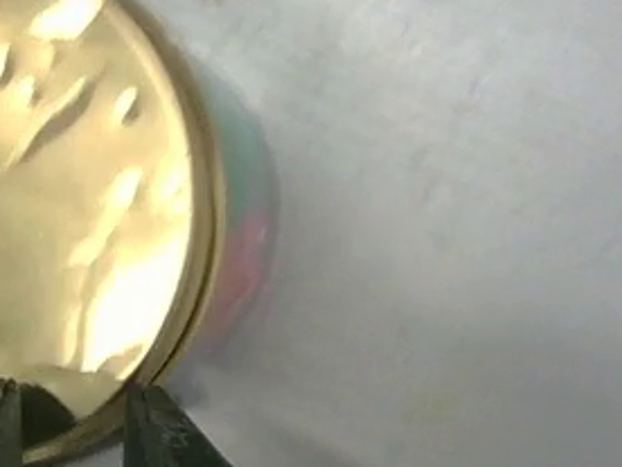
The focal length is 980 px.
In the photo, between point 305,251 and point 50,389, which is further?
point 305,251

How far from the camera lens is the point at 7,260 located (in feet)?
0.466

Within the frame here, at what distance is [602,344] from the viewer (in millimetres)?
197

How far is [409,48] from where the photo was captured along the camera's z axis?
202mm

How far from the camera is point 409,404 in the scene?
20.2 centimetres

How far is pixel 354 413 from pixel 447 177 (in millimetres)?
50

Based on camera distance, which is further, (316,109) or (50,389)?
(316,109)

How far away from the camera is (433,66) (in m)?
0.202

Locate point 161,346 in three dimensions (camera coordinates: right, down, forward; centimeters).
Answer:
(-2.2, 1.6, 14.2)

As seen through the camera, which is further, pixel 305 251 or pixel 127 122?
pixel 305 251

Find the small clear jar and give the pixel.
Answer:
[244, 224]

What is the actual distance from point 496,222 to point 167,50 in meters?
0.082

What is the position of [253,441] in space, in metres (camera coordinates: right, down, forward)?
(-0.012, 0.043, 0.205)

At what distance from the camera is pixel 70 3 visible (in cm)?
14.2

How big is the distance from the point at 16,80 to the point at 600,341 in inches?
4.68

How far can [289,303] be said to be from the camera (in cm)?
20.5

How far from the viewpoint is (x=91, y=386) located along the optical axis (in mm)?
140

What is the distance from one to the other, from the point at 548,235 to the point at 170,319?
3.40 inches
